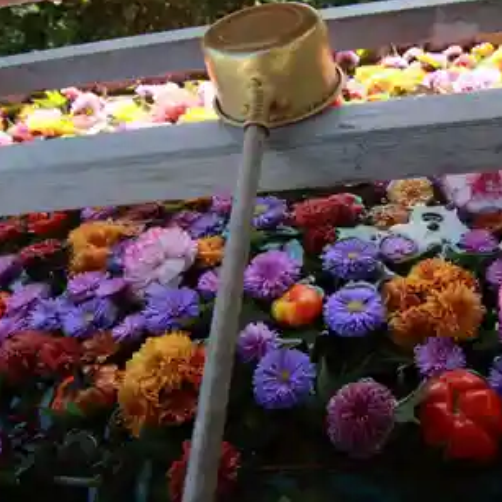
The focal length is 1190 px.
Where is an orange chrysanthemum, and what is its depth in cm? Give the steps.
Position in the image: (162, 383)
Edges: (133, 434), (188, 337)
Size in the image = sqrt((188 - 133)^2 + (434 - 337)^2) = 112 px
Physical size: about 6.9 cm
Distance from the camera = focal length * physical size / size in the image = 1190 * 6.9 / 112 = 73.3 cm
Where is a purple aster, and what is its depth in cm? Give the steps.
Position in the image: (360, 417)
Edges: (345, 452), (375, 381)
Size in the image = sqrt((375 - 345)^2 + (452 - 381)^2) = 77 px
Physical size: about 4.5 cm
Distance from the camera = focal length * physical size / size in the image = 1190 * 4.5 / 77 = 69.5 cm
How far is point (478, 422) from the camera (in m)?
0.694
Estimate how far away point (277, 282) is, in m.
0.821
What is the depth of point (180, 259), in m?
0.861
